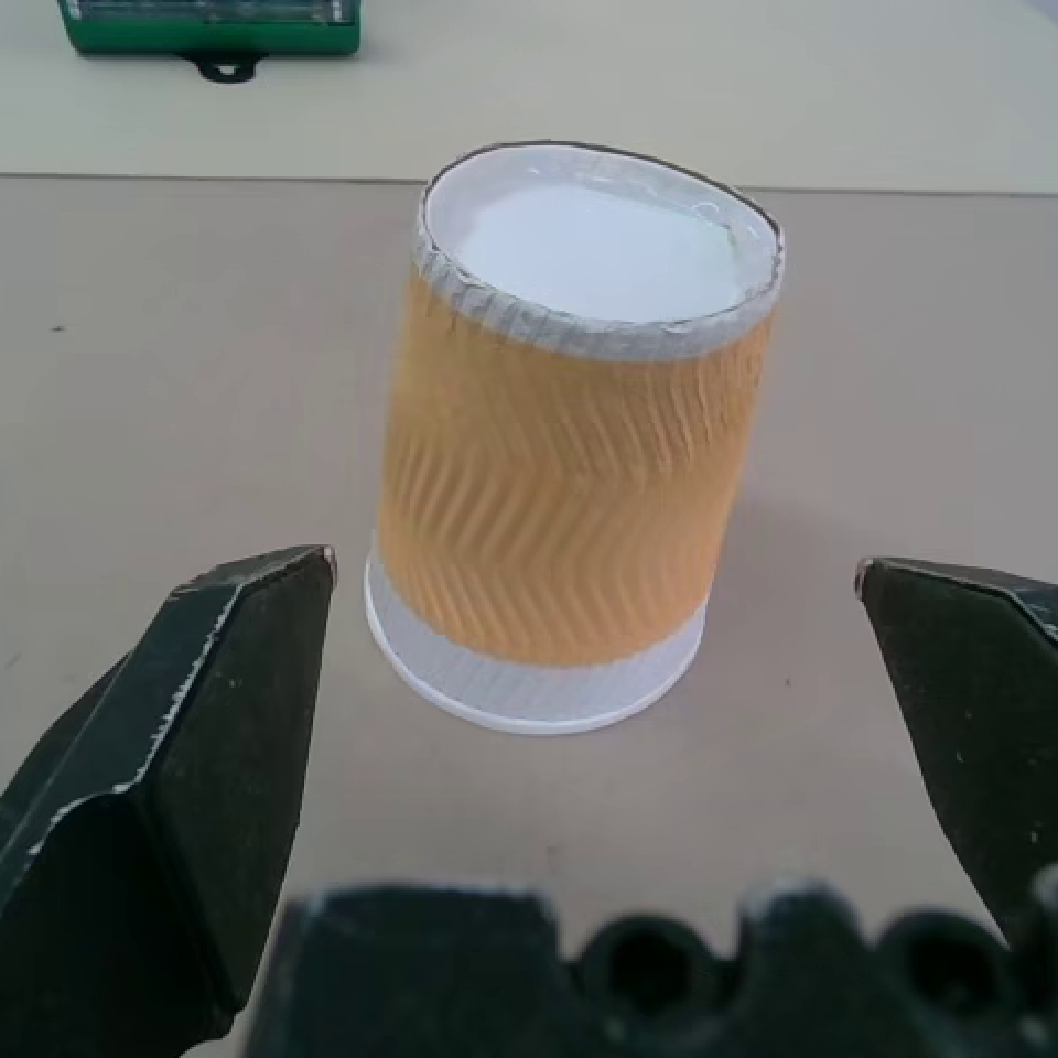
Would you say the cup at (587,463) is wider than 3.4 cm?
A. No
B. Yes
B
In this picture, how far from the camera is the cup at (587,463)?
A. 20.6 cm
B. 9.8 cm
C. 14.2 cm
C
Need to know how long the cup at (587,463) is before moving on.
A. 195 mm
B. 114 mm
B
